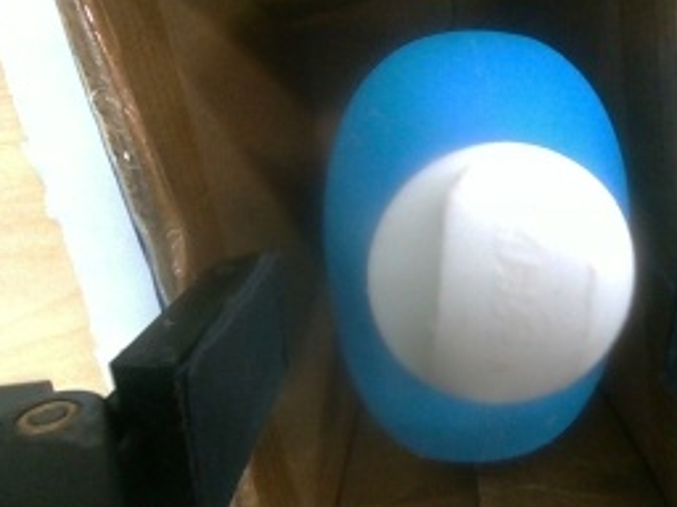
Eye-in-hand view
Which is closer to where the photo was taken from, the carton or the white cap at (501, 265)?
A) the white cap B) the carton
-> A
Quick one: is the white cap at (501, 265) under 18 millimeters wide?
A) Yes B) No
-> B
